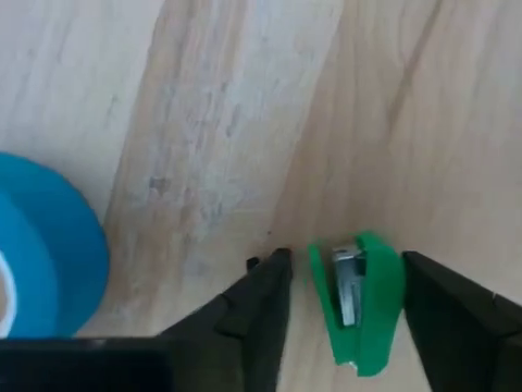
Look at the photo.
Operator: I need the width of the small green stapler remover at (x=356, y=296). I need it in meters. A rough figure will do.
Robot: 0.02 m.
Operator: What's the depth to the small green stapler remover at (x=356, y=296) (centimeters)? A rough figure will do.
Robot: 9 cm.
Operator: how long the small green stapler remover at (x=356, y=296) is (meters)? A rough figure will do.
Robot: 0.03 m.
